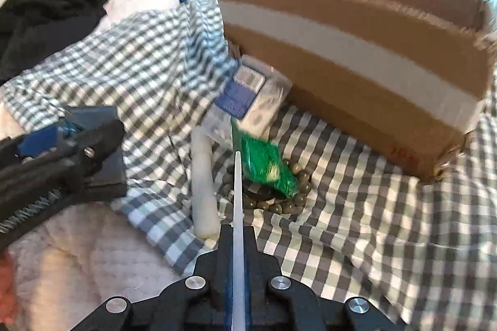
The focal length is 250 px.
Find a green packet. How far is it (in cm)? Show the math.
Pixel: (262, 163)
Opposite edges: (252, 181), (272, 143)
Span in pixels = sqrt((272 - 252)**2 + (181 - 143)**2) = 43 px
Actual span ~ 4.1 cm
Depth = focal length * actual span / span in pixels = 250 * 4.1 / 43 = 23.8 cm
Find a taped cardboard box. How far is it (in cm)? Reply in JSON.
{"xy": [385, 51], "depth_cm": 13.9}
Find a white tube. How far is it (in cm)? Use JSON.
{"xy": [203, 196], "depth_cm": 22.9}
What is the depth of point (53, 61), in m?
0.292
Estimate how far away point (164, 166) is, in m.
0.268
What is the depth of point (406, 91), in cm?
14.6
